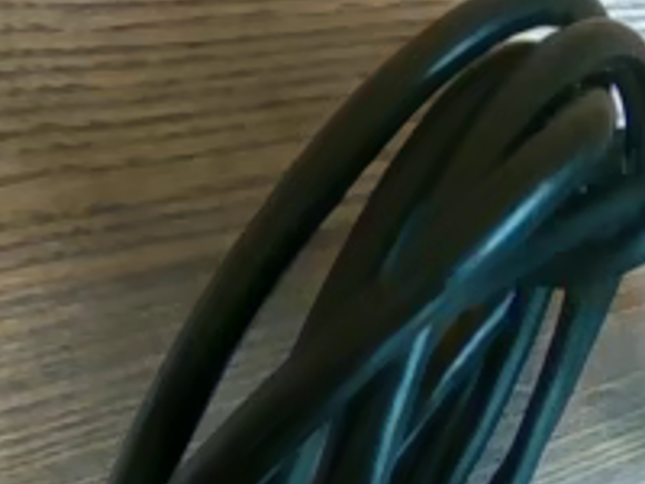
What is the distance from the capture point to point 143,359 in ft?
0.537

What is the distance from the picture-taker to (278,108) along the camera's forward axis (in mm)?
175

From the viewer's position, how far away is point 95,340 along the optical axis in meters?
0.159

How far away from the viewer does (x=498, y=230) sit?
9.3 cm

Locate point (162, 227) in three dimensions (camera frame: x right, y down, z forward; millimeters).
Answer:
(-25, -2, 164)

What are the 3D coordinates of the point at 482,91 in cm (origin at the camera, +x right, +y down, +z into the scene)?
(1.6, -1.5, 10.9)

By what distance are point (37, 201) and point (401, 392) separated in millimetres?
82

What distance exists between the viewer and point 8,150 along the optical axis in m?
0.150

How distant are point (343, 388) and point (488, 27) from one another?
2.11 inches

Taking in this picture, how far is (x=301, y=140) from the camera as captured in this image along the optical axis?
17.8 centimetres

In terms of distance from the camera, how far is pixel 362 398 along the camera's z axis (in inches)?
3.50

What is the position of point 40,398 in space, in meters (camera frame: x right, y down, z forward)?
(-0.042, 0.024, 0.154)

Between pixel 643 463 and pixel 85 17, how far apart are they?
156 millimetres

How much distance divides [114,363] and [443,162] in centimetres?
7.6

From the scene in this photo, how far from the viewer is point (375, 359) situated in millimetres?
89

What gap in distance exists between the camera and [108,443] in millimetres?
161

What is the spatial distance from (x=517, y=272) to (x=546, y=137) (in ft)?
0.041
